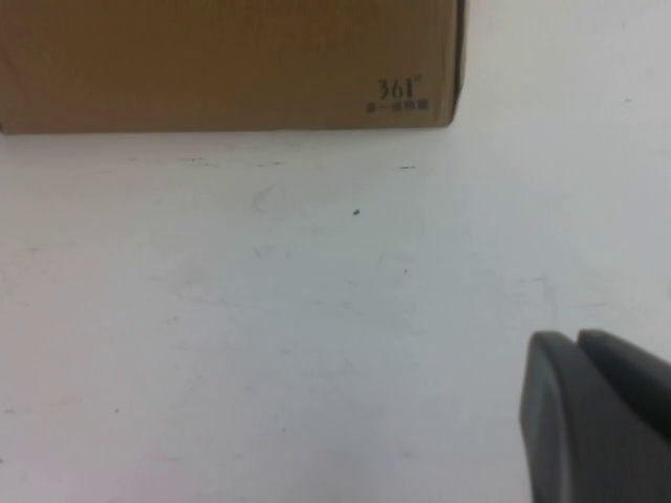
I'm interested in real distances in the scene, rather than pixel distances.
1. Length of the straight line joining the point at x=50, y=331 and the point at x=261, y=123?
about 7.3 inches
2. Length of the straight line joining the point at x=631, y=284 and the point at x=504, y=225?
about 2.6 inches
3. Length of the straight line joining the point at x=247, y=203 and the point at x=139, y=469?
about 6.4 inches
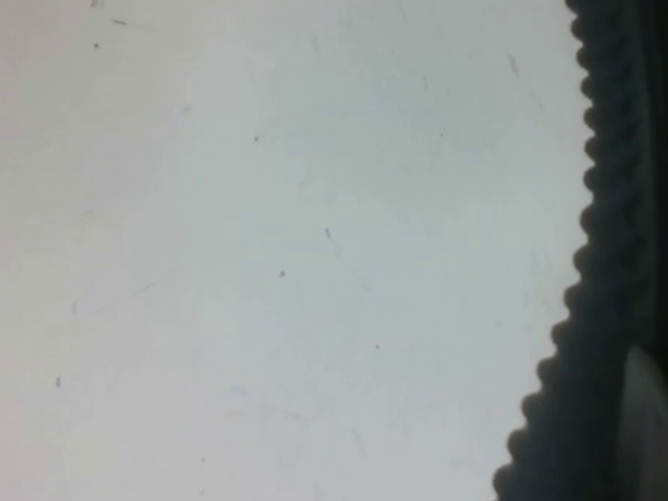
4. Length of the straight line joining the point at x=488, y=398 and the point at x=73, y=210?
about 7.2 inches
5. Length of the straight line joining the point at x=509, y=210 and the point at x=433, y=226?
about 1.4 inches
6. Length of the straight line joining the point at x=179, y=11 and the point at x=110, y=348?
about 5.4 inches
